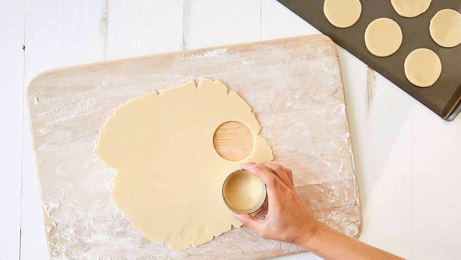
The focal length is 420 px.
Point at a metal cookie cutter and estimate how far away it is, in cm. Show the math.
Location: (240, 210)
Edge pixels: (221, 187), (261, 206)
Size in pixels = √((261 - 221)² + (206 - 187)²) = 44 px
Physical size ≈ 6.6 cm
Depth = focal length × physical size / size in pixels = 420 × 6.6 / 44 = 63.0 cm
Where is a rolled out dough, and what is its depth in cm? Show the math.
Location: (175, 160)
Edge pixels: (158, 242), (192, 81)
Size in pixels = √((192 - 158)² + (242 - 81)²) = 165 px
Physical size ≈ 26.0 cm
Depth = focal length × physical size / size in pixels = 420 × 26.0 / 165 = 66.2 cm
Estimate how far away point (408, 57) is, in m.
0.721
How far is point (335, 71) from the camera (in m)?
0.698
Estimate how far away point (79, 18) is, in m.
0.711
